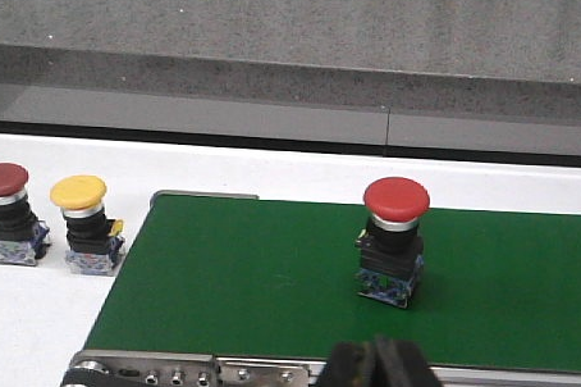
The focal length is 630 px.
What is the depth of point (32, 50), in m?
0.596
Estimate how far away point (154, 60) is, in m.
0.598
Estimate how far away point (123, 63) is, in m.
0.601
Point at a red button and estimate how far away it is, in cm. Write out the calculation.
Position in the image: (399, 200)
Endpoints: (364, 199), (429, 199)
Size in the image = 429 - 364 = 65 px
True size ~ 3.7 cm
Depth = focal length * true size / size in the image = 630 * 3.7 / 65 = 35.9 cm
